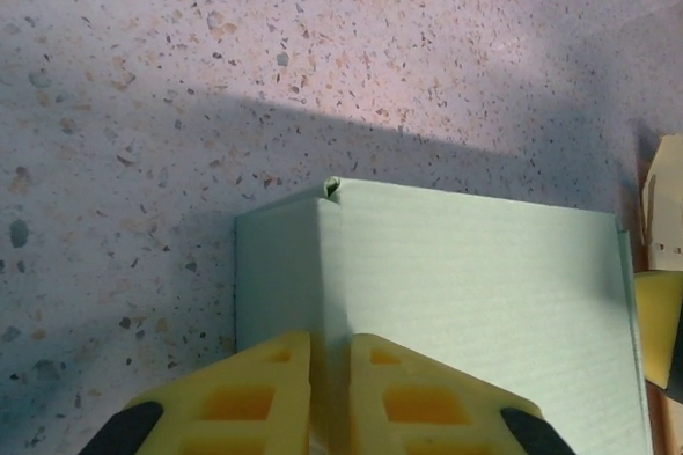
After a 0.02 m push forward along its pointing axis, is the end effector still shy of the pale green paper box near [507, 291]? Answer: Yes.
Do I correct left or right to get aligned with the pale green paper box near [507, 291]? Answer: Right, I think.
